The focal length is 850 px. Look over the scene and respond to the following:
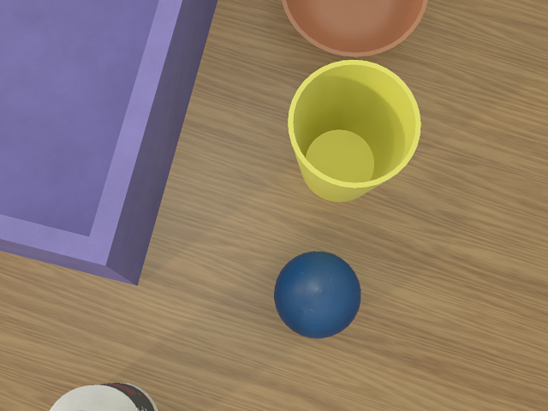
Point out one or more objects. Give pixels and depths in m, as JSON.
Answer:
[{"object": "ball", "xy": [317, 294], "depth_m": 0.532}, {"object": "cup", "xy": [352, 128], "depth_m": 0.602}]

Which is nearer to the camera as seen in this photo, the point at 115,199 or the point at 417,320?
the point at 115,199

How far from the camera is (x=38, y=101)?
61.0 centimetres

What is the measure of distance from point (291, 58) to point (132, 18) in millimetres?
121

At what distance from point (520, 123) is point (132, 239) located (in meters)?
0.29

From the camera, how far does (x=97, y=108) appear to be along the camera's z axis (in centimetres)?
60.9

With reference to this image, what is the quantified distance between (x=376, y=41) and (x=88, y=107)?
0.21 m

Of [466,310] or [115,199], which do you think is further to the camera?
[466,310]

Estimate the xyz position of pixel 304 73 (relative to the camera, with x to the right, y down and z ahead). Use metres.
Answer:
(0.022, -0.096, 0.619)

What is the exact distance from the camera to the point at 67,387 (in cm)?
57.6

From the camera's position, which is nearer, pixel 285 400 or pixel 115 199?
pixel 115 199

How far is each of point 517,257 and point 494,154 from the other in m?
0.07

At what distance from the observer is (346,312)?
54.0 centimetres

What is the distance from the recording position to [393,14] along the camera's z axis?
621mm

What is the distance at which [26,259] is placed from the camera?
0.59m

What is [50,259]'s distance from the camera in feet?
1.77

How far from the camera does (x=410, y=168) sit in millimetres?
606

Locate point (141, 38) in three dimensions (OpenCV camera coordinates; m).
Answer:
(-0.097, -0.122, 0.620)
